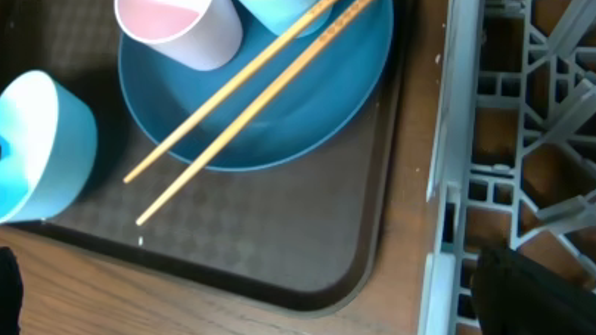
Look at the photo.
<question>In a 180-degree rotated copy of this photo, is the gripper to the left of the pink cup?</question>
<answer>Yes.</answer>
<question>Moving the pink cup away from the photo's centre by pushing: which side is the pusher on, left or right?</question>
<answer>Right.</answer>
